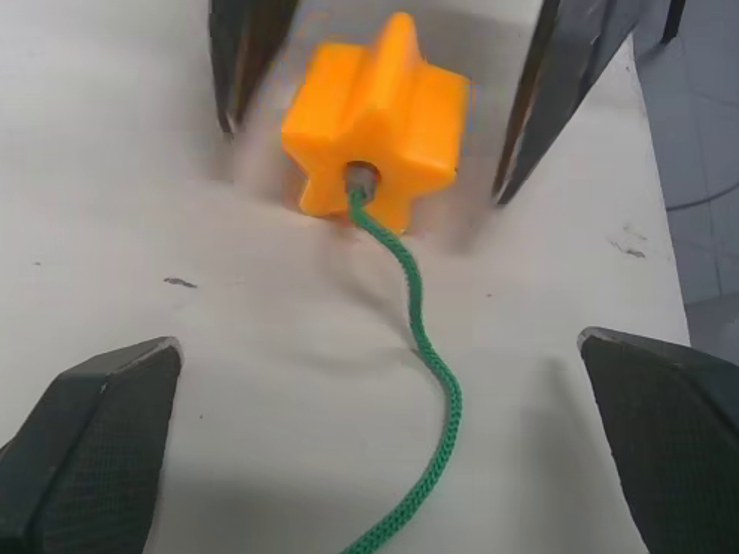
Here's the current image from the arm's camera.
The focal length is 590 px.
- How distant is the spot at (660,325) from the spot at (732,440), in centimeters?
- About 6.0 cm
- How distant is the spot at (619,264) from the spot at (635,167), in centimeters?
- About 3.2 cm
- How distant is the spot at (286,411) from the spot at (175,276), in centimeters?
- About 3.4 cm
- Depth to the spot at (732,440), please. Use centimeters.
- About 6.6 cm
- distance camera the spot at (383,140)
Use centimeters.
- About 10.3 cm
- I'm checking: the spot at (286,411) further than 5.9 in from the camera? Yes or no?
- No
